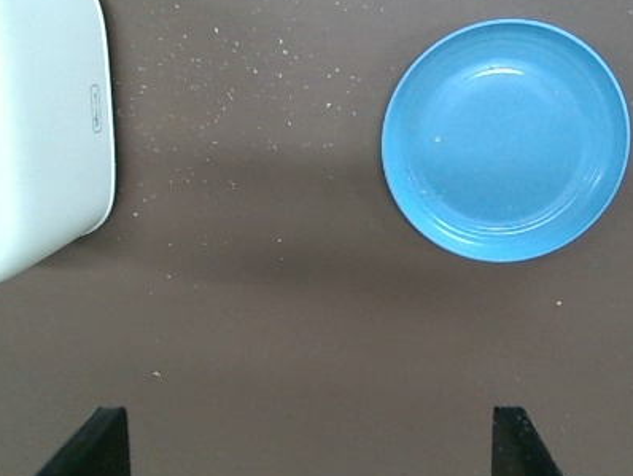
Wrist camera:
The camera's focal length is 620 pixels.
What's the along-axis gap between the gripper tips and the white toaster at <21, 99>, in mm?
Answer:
229 millimeters
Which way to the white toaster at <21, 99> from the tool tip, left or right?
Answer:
left
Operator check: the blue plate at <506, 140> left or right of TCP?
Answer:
right
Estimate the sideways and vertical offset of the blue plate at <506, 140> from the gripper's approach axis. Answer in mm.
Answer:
right: 138 millimeters, up: 69 millimeters
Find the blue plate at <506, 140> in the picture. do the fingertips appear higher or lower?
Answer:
lower
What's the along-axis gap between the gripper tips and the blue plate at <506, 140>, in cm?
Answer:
35.5 centimeters
